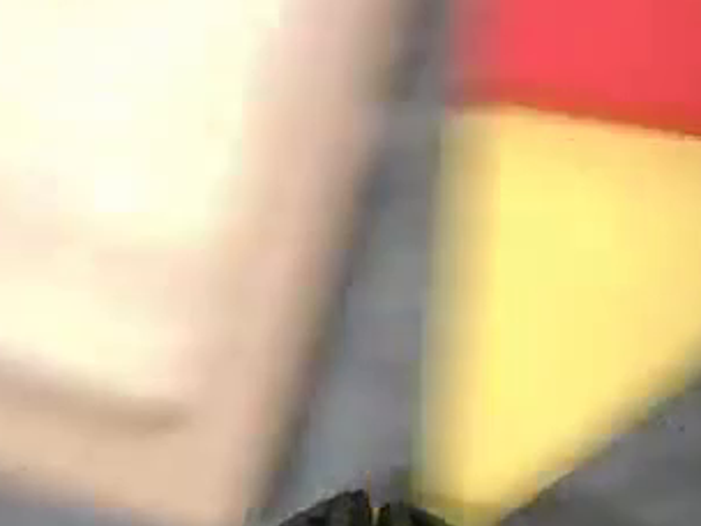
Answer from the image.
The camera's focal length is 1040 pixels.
Question: From the camera's point of view, is the point at <665, 208> more than 10 cm away?
Answer: Yes

Question: Does the yellow triangle at <589, 294> fall at a range of less than 7 cm from the camera?
Answer: No

Question: Tell me if the point at <681, 397> is nearer to the camera than 20 cm.
Answer: Yes

Question: From where this photo was taken, how far away is the point at <93, 185>, in cm?
Answer: 15.9 cm from the camera.

Question: What's the range from the camera to the point at <404, 17>, in cm?
Answer: 16.6 cm, roughly.

